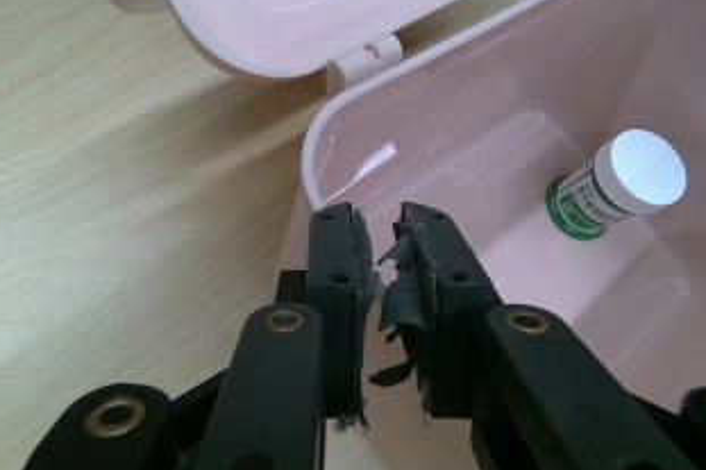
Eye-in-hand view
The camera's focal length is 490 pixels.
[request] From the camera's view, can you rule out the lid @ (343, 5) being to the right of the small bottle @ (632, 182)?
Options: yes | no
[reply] yes
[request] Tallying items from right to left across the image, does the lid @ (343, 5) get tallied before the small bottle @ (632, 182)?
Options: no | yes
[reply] no
